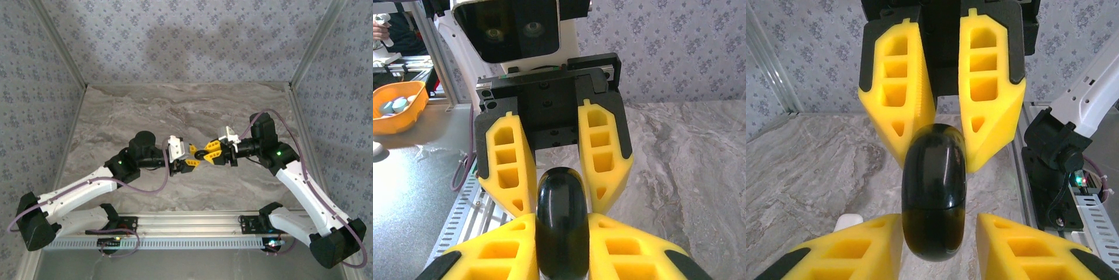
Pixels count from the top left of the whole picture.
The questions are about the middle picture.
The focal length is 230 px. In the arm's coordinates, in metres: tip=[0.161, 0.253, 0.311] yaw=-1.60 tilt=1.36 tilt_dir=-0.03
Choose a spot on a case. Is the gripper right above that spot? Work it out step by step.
Case: at (561, 198)
Where the gripper would land: (562, 226)
Gap right in the image ≈ 0.000 m
Gap up in the image ≈ 0.001 m
Image right, in the arm's axes = (cos(yaw), sin(yaw)) = (cos(-1.60), sin(-1.60)) = (-0.029, -1.000)
Image up, in the arm's axes = (-sin(yaw), cos(yaw)) = (1.000, -0.029)
Move = gap right × image right + gap up × image up = 0.000 × (-0.029, -1.000) + 0.001 × (1.000, -0.029) = (0.001, 0.000) m
Target = tip + move = (0.161, 0.253) + (0.001, 0.000) = (0.162, 0.253) m
Length of the move = √(0.001² + 0.000²) = 0.001 m
Lined up (within 0.02 m)? 0.001 < 0.02, so yes
